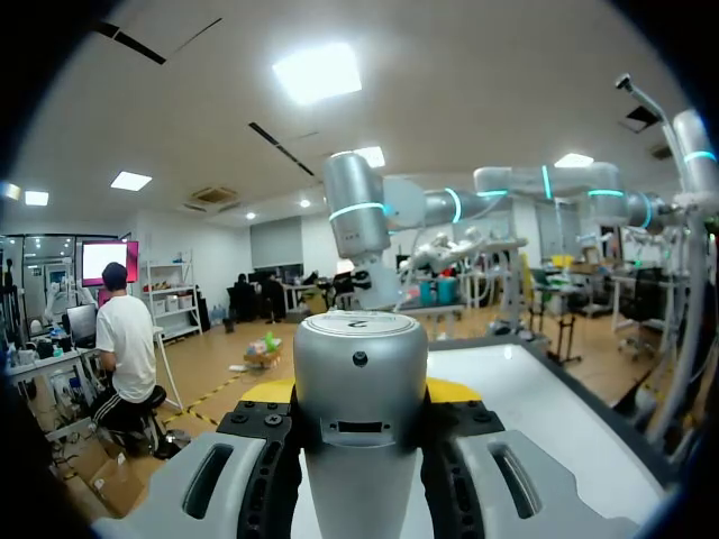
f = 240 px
* **greater camera distance (the spot at (258,189), the spot at (538,124)):** The spot at (258,189).
* **the spot at (303,219)/the spot at (274,104) closer to camera:** The spot at (274,104).
* **est. distance the spot at (258,189) to the spot at (317,250):** 2.06 m.
* **the spot at (307,237) camera depth:** 5.35 m.
* **which farther the spot at (376,90) or the spot at (317,250):** The spot at (317,250).
* **direct distance the spot at (307,237)–the spot at (303,219):** 0.44 m.
* **real distance the spot at (376,90) to the spot at (274,104):** 0.96 m.
